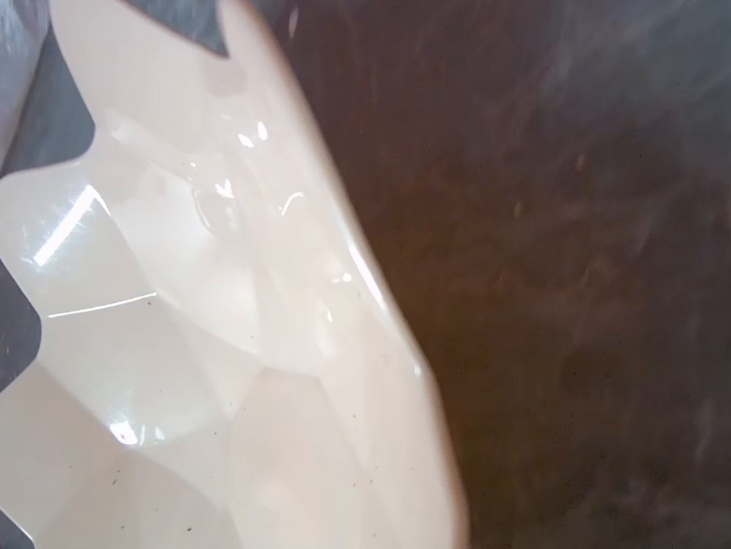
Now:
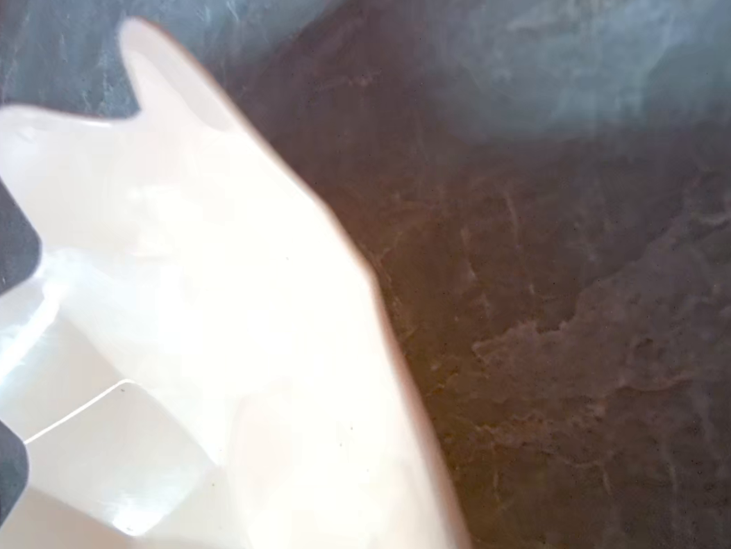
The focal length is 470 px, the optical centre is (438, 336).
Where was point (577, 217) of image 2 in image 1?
[509, 466]
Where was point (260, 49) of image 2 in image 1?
hidden
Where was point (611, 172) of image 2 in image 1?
[536, 435]
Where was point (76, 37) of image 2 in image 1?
hidden
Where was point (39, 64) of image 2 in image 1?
hidden
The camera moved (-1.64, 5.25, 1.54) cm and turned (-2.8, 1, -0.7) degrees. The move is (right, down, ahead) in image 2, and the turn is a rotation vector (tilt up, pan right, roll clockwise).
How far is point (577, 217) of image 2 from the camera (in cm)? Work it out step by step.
Same point in image 1: (509, 466)
Lens distortion: small, but non-square pixels can throw off triangulation
Estimated depth ≈ 11.1 cm
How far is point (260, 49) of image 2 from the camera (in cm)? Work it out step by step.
Same point in image 1: hidden, so can't triangulate
Estimated depth ≈ 17.2 cm
